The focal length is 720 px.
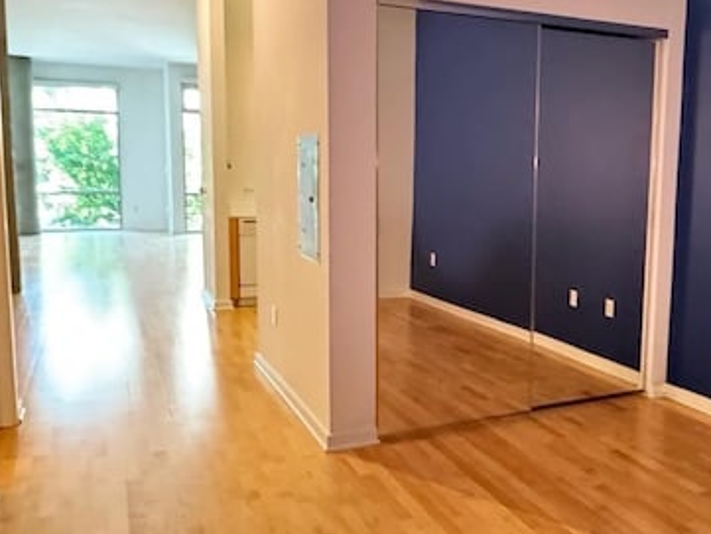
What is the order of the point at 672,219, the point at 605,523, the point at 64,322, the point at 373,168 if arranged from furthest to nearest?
the point at 64,322 → the point at 672,219 → the point at 373,168 → the point at 605,523

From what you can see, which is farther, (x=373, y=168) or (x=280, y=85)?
(x=280, y=85)

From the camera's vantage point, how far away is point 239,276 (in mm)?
6691

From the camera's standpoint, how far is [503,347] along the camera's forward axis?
15.2 ft

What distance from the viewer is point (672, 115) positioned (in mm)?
3858

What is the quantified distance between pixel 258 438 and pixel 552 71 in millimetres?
2651

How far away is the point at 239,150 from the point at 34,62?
7.31m

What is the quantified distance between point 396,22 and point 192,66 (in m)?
9.97

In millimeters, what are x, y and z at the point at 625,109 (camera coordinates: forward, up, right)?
(4085, 937, 1604)

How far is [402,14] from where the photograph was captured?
3.59m

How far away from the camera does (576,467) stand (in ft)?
10.3

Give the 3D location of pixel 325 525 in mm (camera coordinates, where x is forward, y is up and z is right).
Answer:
(2703, -949, -99)

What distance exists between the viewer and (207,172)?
679cm

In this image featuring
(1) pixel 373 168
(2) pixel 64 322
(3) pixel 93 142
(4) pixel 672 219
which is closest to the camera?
(1) pixel 373 168

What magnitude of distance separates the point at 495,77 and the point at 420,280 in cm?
136

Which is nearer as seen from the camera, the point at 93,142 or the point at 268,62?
the point at 268,62

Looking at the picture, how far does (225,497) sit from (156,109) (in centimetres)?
1141

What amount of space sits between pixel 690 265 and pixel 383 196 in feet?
5.83

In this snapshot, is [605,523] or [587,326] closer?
[605,523]

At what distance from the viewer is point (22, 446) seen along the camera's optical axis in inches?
141

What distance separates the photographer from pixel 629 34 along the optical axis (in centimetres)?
382

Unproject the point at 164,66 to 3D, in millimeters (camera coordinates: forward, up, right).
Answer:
(12893, 3498, -3258)

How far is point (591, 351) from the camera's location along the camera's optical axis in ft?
14.6
